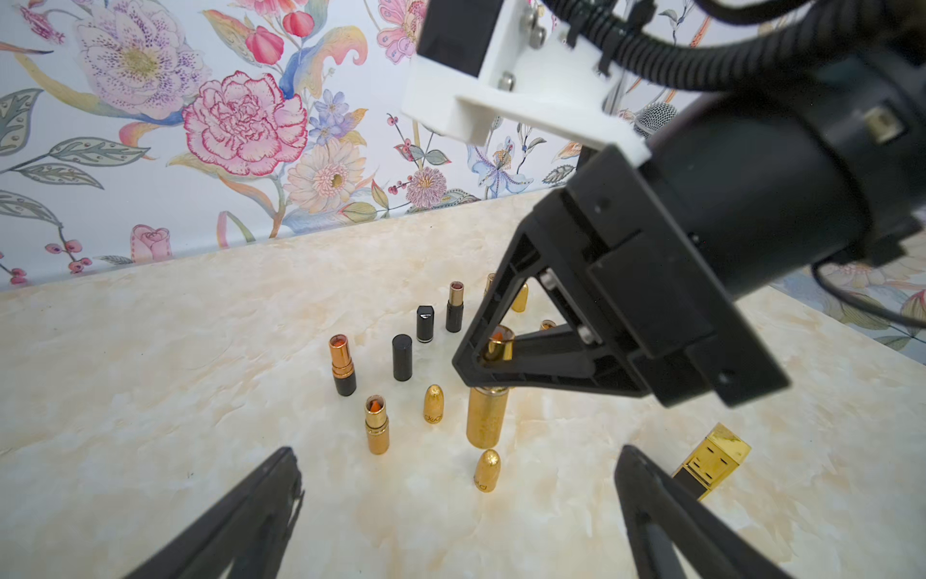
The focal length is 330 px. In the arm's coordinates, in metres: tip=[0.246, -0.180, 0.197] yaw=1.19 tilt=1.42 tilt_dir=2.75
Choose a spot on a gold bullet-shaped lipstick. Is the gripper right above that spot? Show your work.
Gold bullet-shaped lipstick: at (377, 420)
Spot straight below the gripper: below the picture
Gap right in the picture ~ -0.052 m
Gap up in the picture ~ 0.102 m
Picture right, in the arm's axes = (cos(yaw), sin(yaw)) = (cos(1.19), sin(1.19)) = (0.372, 0.928)
Picture up, in the arm's axes = (-sin(yaw), cos(yaw)) = (-0.928, 0.372)
Move = gap right * picture right + gap up * picture up = -0.052 * (0.372, 0.928) + 0.102 * (-0.928, 0.372) = (-0.114, -0.010) m
New position = tip + move = (0.246, -0.180) + (-0.114, -0.010) = (0.132, -0.190) m
Distance to move = sqrt((-0.114)**2 + (-0.010)**2) = 0.114 m
Lined up (within 0.02 m)? 0.114 >= 0.02, so no
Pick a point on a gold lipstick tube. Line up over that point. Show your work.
Gold lipstick tube: at (342, 365)
Spot straight below the gripper: below the picture
Gap right in the picture ~ -0.095 m
Gap up in the picture ~ 0.156 m
Picture right, in the arm's axes = (cos(yaw), sin(yaw)) = (cos(1.19), sin(1.19)) = (0.372, 0.928)
Picture up, in the arm's axes = (-sin(yaw), cos(yaw)) = (-0.928, 0.372)
Move = gap right * picture right + gap up * picture up = -0.095 * (0.372, 0.928) + 0.156 * (-0.928, 0.372) = (-0.180, -0.030) m
New position = tip + move = (0.246, -0.180) + (-0.180, -0.030) = (0.066, -0.210) m
Distance to move = sqrt((-0.180)**2 + (-0.030)**2) = 0.182 m
Lined up before moving (within 0.02 m)? 0.182 >= 0.02, so no
